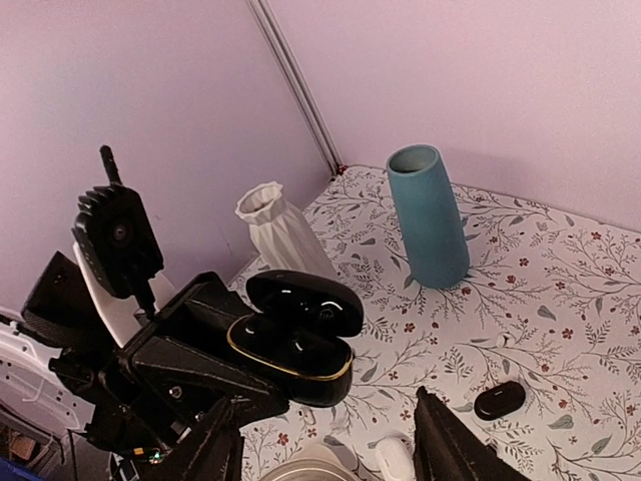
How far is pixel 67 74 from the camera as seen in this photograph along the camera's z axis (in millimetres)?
439

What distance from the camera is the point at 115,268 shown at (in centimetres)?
14.5

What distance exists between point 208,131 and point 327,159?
13.51 inches

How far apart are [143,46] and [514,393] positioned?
81.0cm

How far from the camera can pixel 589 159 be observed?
0.411 m

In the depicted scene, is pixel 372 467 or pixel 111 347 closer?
pixel 111 347

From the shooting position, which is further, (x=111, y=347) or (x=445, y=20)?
(x=445, y=20)

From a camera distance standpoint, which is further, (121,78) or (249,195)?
(121,78)

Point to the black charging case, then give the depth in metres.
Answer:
(297,349), 0.118 metres

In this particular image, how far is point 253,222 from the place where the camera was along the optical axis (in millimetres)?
433

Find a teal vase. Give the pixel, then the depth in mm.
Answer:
[429, 215], 423 mm

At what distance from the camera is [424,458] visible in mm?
83

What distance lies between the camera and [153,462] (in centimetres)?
43.9

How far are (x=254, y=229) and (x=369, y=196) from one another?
0.371 metres

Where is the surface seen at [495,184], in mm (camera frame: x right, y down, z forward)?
(333, -102, 594)

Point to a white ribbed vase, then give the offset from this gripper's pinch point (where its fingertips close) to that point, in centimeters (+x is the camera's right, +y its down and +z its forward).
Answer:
(280,230), offset (-5.3, -6.2, 34.2)

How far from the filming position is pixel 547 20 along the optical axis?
31.9cm

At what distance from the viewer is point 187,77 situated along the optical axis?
1.963 feet

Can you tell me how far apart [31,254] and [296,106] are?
674 millimetres

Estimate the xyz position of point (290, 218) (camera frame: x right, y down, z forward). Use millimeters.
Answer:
(-40, -25, 440)
